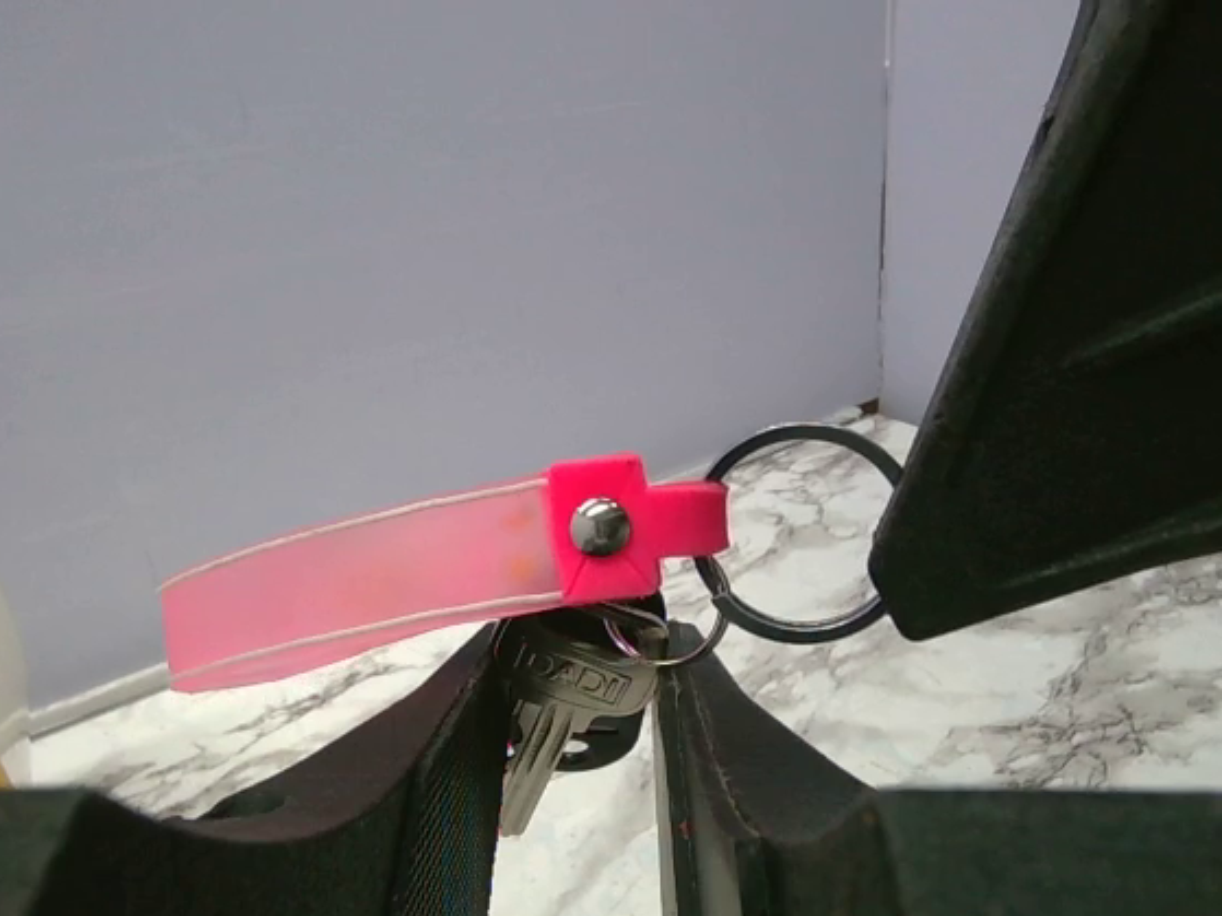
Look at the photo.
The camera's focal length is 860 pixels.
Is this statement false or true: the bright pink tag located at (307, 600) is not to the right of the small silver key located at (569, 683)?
true
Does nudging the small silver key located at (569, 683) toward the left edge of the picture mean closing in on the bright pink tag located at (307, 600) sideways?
yes
